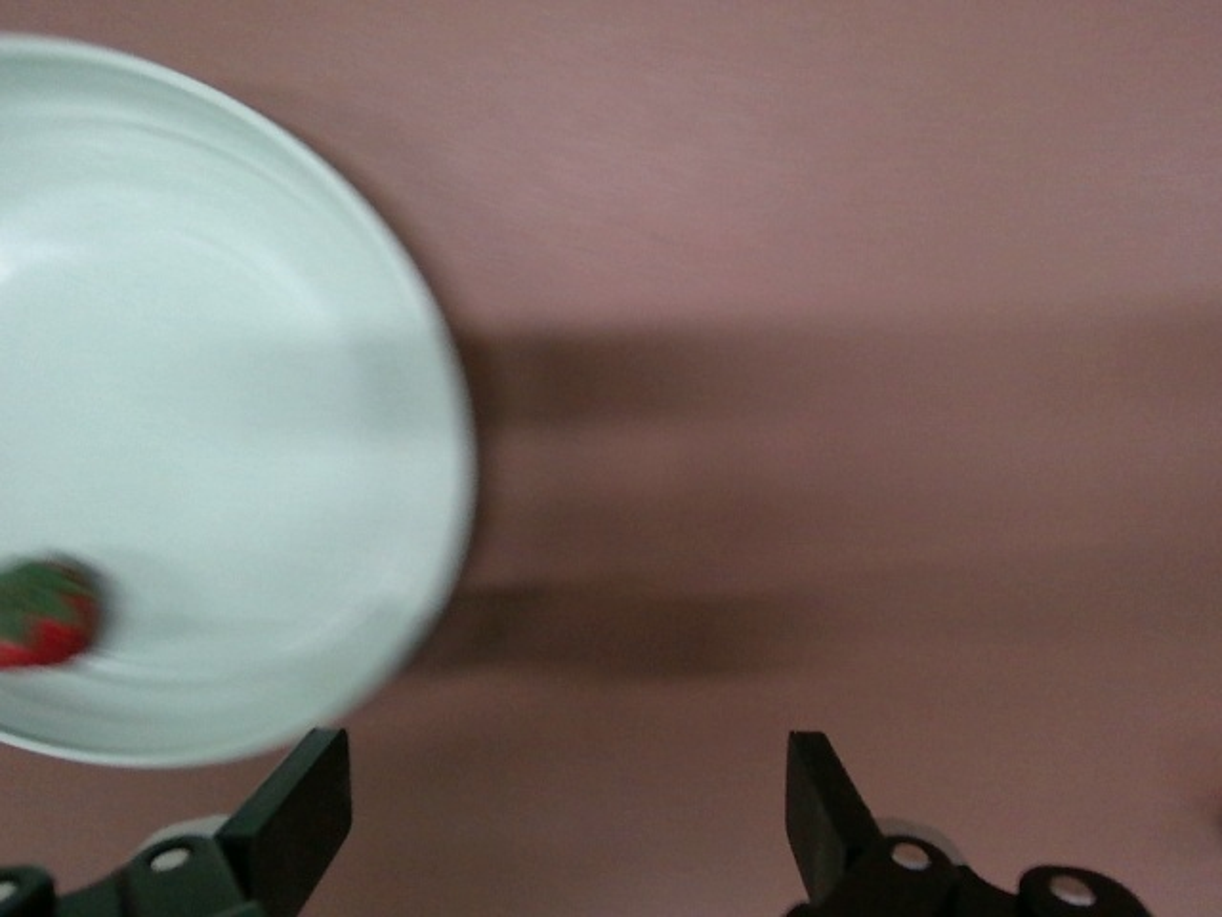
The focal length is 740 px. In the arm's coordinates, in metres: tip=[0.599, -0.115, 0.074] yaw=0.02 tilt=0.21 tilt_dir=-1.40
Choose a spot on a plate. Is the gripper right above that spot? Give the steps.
Plate: at (235, 415)
Spot straight below the gripper: (576, 588)
Offset right in the image ≈ -0.098 m
Offset up in the image ≈ 0.061 m
Image right, in the arm's axes = (cos(yaw), sin(yaw)) = (cos(0.02), sin(0.02)) = (1.000, 0.020)
Image up, in the arm's axes = (-sin(yaw), cos(yaw)) = (-0.020, 1.000)
Move = offset right * image right + offset up * image up = -0.098 * (1.000, 0.020) + 0.061 * (-0.020, 1.000) = (-0.099, 0.059) m
Goal = tip + move = (0.599, -0.115) + (-0.099, 0.059) = (0.500, -0.056) m
Length of the move = sqrt((-0.099)^2 + 0.059^2) = 0.115 m
Lined up (within 0.02 m)? 0.115 >= 0.02, so no
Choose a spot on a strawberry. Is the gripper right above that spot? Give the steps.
Strawberry: at (48, 597)
Spot straight below the gripper: (576, 588)
Offset right in the image ≈ -0.155 m
Offset up in the image ≈ 0.011 m
Image right, in the arm's axes = (cos(yaw), sin(yaw)) = (cos(0.02), sin(0.02)) = (1.000, 0.020)
Image up, in the arm's axes = (-sin(yaw), cos(yaw)) = (-0.020, 1.000)
Move = offset right * image right + offset up * image up = -0.155 * (1.000, 0.020) + 0.011 * (-0.020, 1.000) = (-0.155, 0.008) m
Goal = tip + move = (0.599, -0.115) + (-0.155, 0.008) = (0.444, -0.107) m
Length of the move = sqrt((-0.155)^2 + 0.008^2) = 0.155 m
Lined up (within 0.02 m)? 0.155 >= 0.02, so no
